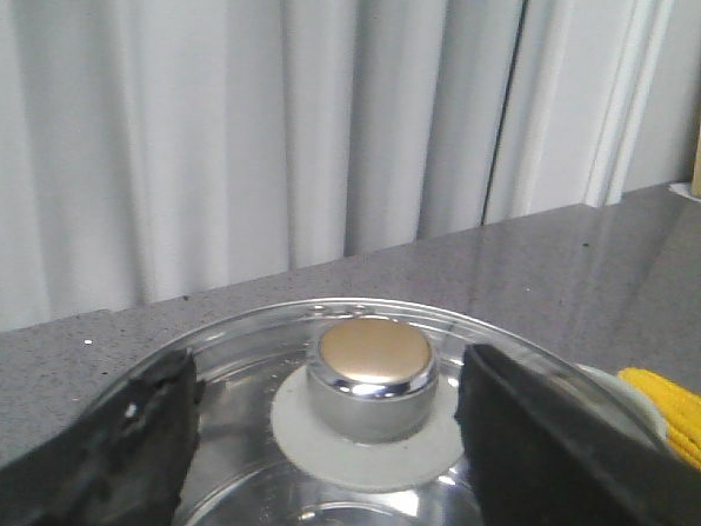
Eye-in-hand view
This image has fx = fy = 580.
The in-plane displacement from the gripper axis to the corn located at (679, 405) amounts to 248 millimeters to the right and 171 millimeters down.
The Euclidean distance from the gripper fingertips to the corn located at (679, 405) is 386 millimeters.
